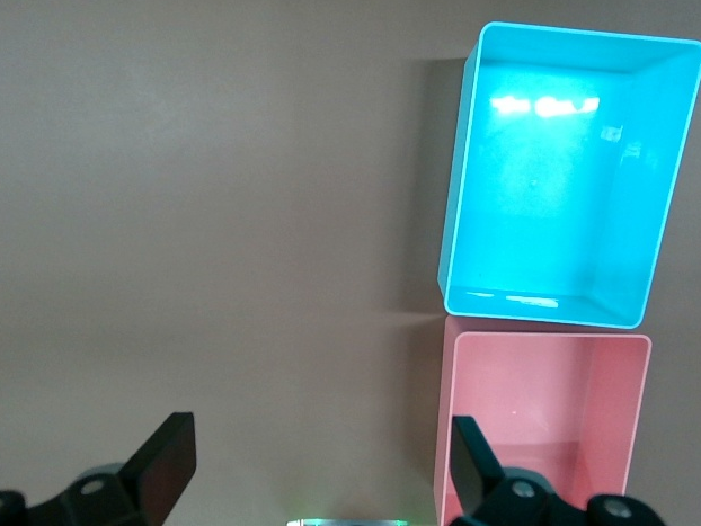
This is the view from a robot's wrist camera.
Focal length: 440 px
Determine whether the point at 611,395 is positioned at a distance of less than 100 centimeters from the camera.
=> Yep
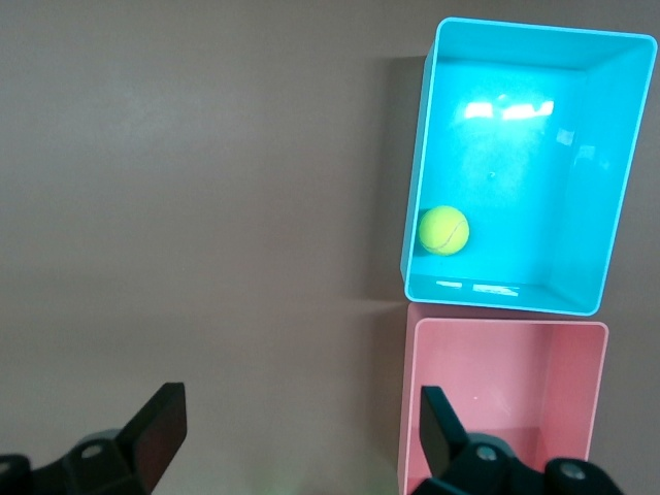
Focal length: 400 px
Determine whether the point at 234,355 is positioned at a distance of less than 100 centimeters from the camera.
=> Yep
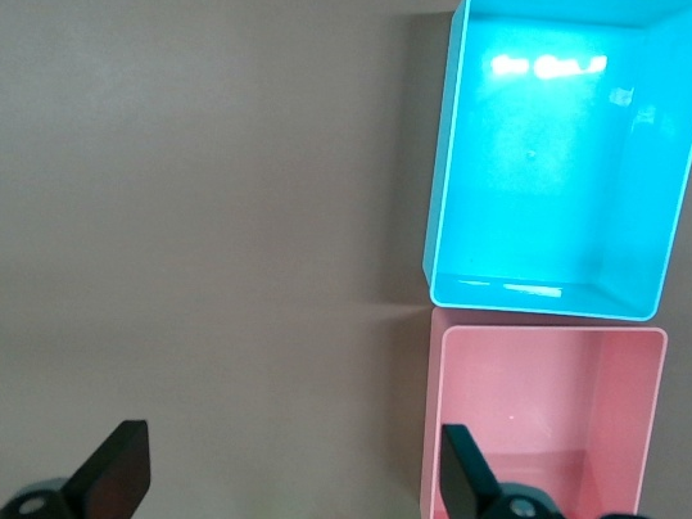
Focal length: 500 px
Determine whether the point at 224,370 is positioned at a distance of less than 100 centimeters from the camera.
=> Yep
